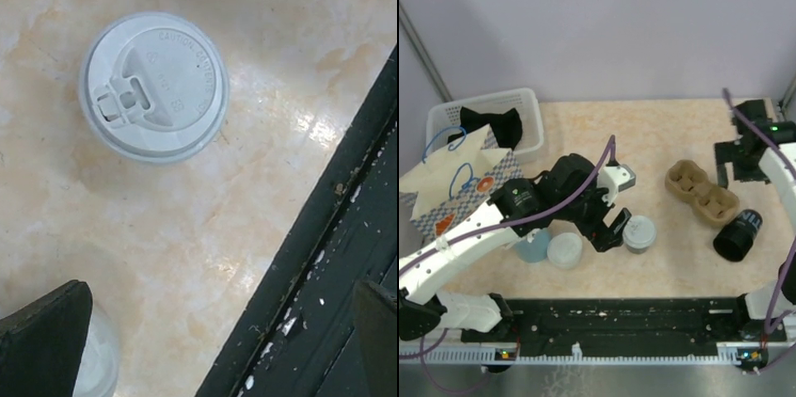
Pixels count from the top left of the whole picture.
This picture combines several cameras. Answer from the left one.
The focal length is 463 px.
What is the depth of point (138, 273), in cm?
38.0
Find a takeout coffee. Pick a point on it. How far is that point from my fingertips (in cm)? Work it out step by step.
Where the fingertips would meet: pixel (220, 293), depth ~ 14.9 cm
Takeout coffee: pixel (156, 84), depth ~ 26.9 cm
Forward = object depth - fingertip depth = 26.9 - 14.9 = 12.0 cm
Right of the fingertips ~ -3.7 cm
Down from the fingertips ~ -10.6 cm
Distance = sqrt(forward**2 + right**2 + down**2) = sqrt(12.0**2 + (-3.7)**2 + (-10.6)**2) = 16.4 cm
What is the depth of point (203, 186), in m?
0.38
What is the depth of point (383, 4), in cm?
39.0
